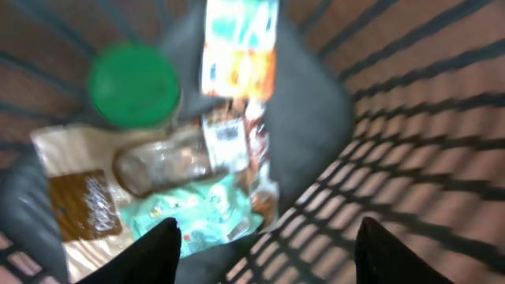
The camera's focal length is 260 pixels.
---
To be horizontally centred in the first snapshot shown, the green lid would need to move right.
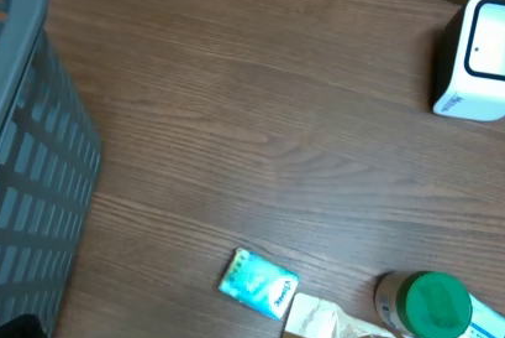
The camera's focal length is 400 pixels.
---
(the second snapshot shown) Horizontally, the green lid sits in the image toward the right.
